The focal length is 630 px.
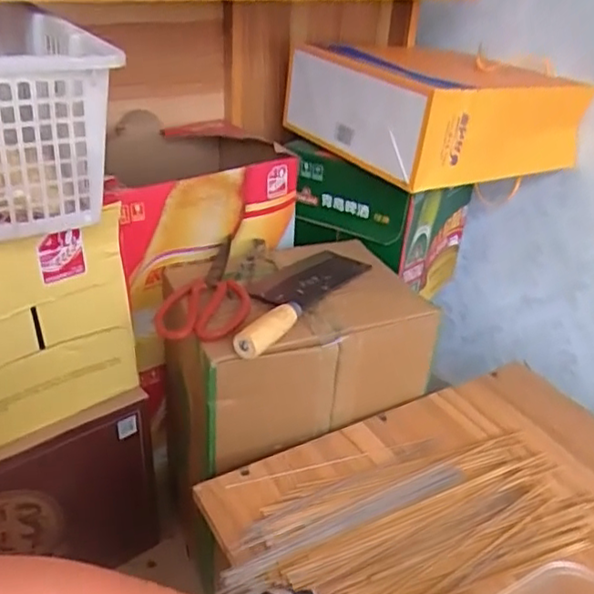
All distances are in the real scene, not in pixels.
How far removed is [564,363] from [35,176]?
0.880 metres

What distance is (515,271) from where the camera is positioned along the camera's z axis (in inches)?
43.39

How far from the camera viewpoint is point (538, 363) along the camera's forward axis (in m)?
1.108

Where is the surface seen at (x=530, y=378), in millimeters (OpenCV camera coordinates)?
(313, 109, 840)

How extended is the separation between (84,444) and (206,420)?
6.50 inches

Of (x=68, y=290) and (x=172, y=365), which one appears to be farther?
(x=172, y=365)

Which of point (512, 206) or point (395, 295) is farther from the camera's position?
point (512, 206)

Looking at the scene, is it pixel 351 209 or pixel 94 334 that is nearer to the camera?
pixel 94 334

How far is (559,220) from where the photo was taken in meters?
1.001

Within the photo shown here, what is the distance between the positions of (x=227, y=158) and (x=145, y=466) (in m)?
0.466

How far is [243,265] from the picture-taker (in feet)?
2.699

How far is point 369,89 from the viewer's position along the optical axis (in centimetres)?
82.0

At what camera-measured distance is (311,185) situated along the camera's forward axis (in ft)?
3.040

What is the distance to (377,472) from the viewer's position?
68.6cm

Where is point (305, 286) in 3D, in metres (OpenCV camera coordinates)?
(0.011, -0.013, 0.773)

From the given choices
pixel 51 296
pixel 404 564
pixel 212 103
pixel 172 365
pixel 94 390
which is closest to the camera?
pixel 404 564

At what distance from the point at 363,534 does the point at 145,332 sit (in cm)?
39.6

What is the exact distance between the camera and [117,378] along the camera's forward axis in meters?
0.780

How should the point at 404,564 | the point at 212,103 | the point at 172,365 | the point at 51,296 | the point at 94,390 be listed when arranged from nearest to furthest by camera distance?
the point at 404,564, the point at 51,296, the point at 94,390, the point at 172,365, the point at 212,103

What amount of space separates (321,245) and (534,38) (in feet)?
1.611

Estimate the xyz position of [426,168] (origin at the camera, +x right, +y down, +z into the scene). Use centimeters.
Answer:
(16.4, -16.3, 79.1)

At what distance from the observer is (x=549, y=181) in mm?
1007

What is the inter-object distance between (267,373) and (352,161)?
0.342 metres
